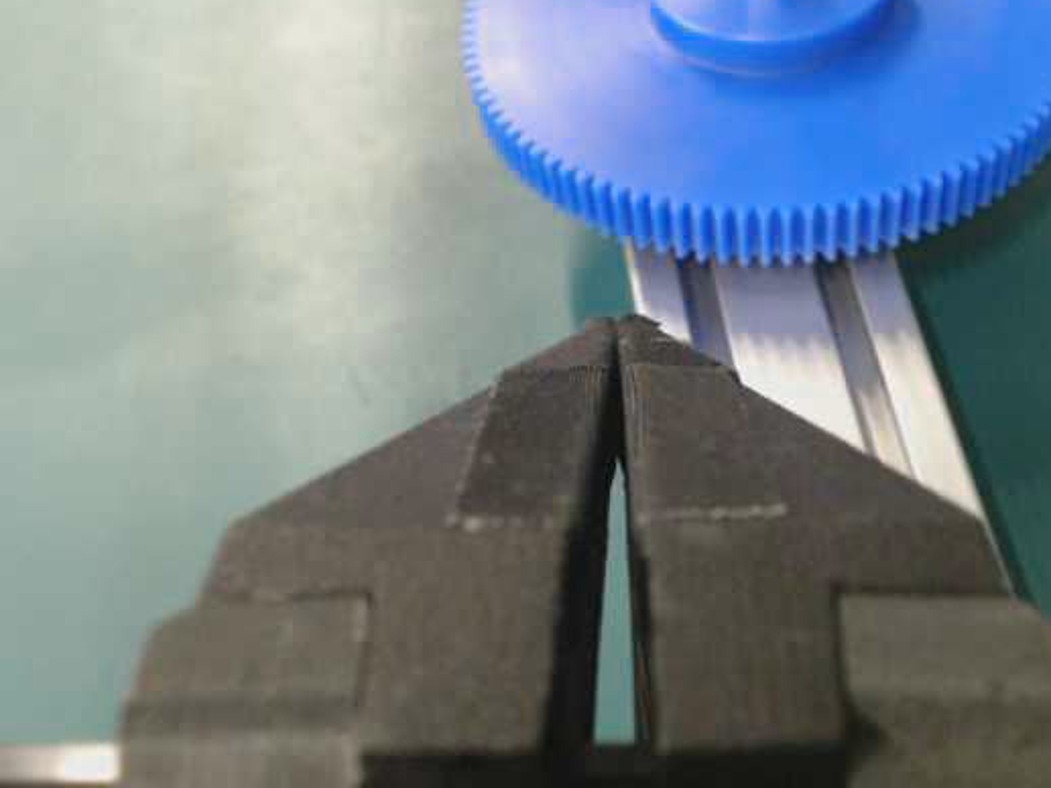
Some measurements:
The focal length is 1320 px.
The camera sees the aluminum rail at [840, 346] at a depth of 29.9 cm.
